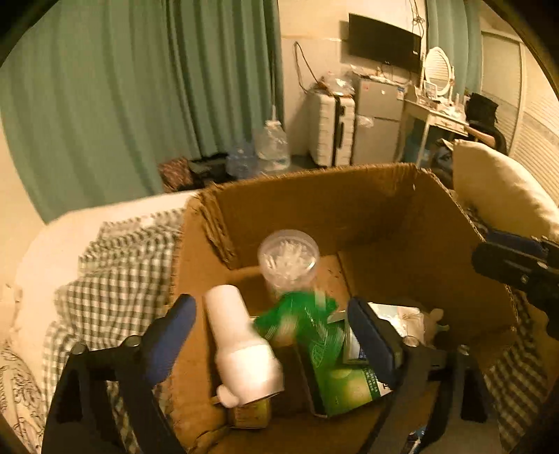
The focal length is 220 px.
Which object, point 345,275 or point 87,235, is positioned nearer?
point 345,275

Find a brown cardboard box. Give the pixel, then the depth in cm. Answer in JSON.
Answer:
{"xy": [314, 206], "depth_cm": 24.1}

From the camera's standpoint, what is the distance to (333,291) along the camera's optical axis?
27.2cm

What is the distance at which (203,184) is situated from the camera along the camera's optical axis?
62.55 inches

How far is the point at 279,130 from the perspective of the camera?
54.10 inches

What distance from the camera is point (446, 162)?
43.73 inches

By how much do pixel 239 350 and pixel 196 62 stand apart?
1981 mm

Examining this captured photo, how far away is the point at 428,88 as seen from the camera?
1.18m

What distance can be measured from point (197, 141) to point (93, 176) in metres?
1.27

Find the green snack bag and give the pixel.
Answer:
(304, 321)

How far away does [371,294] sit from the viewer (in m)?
0.26

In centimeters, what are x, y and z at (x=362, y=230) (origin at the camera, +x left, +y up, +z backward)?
(-12.4, 0.9, -28.1)

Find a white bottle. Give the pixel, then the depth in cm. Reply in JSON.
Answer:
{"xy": [241, 346], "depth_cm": 13.4}

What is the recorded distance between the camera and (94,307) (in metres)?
0.24

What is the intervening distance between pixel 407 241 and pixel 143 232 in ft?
1.48

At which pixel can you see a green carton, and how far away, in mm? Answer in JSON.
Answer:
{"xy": [346, 377], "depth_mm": 131}

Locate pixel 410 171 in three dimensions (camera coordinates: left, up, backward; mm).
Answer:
(-171, 81, -218)

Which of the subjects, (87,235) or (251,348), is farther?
(87,235)

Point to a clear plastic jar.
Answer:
[288,258]

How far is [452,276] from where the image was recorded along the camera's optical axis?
0.17m

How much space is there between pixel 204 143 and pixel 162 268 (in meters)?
1.81

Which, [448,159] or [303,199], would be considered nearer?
[303,199]
